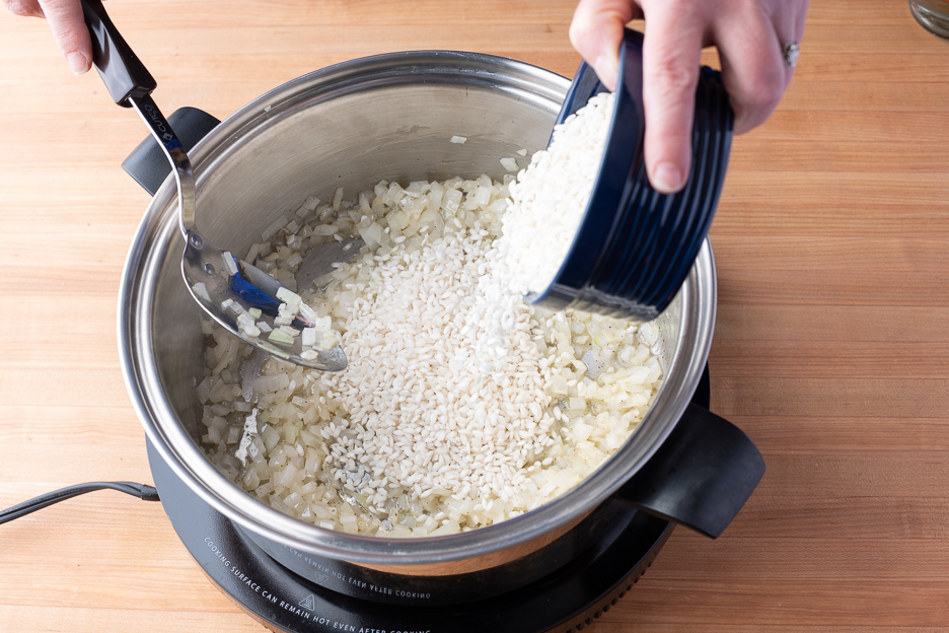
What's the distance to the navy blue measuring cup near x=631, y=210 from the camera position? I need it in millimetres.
Approx. 314 millimeters

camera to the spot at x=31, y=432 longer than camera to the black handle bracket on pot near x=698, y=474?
Yes

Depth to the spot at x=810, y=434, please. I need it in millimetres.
Approx. 479 millimeters

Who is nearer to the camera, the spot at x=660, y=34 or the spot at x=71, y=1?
The spot at x=660, y=34

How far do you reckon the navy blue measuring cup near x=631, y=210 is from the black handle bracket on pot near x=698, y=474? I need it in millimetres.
Approx. 108 millimeters

